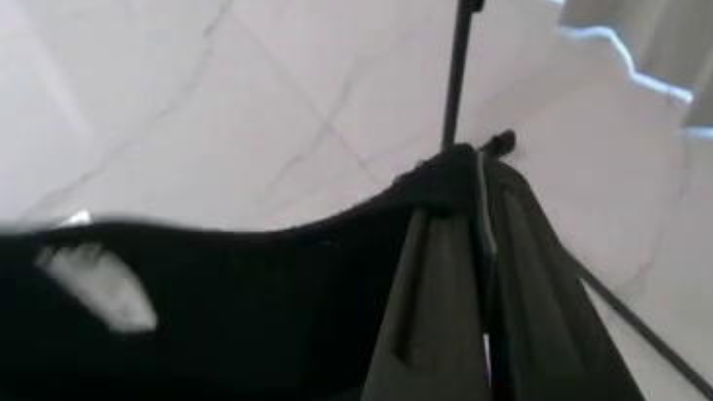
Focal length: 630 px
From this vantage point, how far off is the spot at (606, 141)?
About 1.36 m.
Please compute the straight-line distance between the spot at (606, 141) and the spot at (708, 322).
About 0.44 m.
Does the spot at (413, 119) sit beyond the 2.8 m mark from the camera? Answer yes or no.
No.
